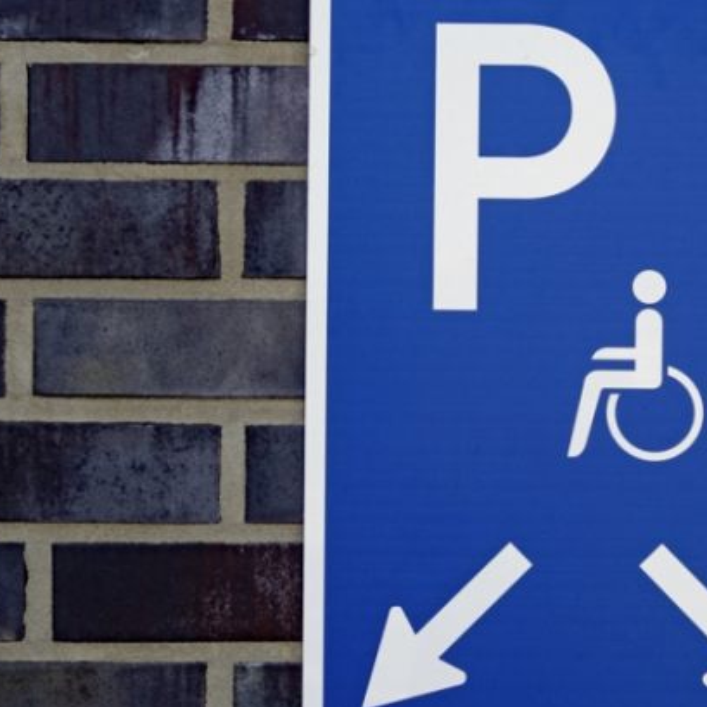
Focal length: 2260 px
**From this vantage point, how far off is the blue rectangular sign near x=588, y=362, in m? Just the number.**
1.63

**Depth of the seated figure symbol near x=635, y=379 from the viewer, in m? Just the number.**
1.63

**Could you estimate how far the letter p near x=503, y=171 is from the camera, in m? Just the number.**
1.62

**Work out how far the white arrow pointing down-left near x=436, y=636 is from the camera's viewpoint. In m, please. Just the number.**
1.64

**i need the depth for the surface at x=211, y=158
In m, please. Just the number.**
1.63

